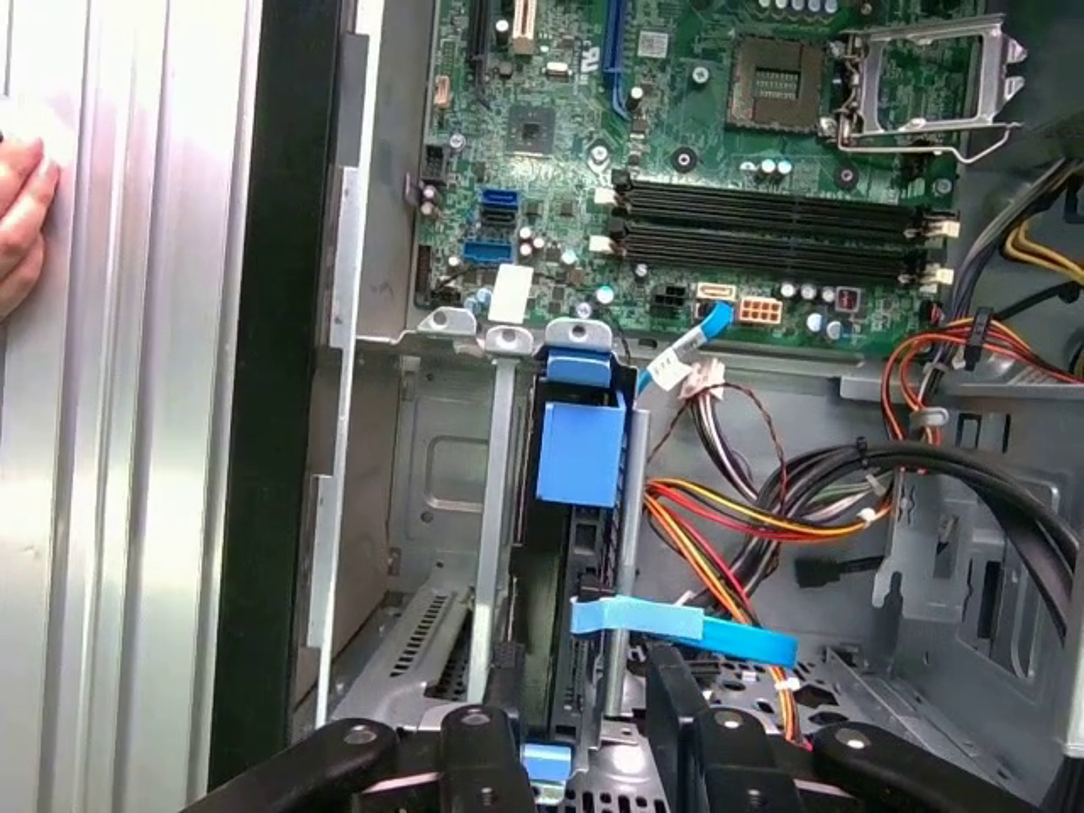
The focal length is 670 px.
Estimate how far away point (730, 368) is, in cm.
32.1
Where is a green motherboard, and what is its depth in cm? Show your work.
Position in the image: (671, 94)
Opposite edges: (426, 137), (953, 180)
Apparent size = √((953 − 426)² + (180 − 137)²) = 529 px
Actual size ≈ 24.1 cm
Depth = focal length × actual size / apparent size = 670 × 24.1 / 529 = 30.5 cm
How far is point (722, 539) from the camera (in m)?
0.327
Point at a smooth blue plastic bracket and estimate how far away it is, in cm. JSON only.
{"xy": [683, 625], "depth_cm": 16.8}
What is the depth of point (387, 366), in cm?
29.7
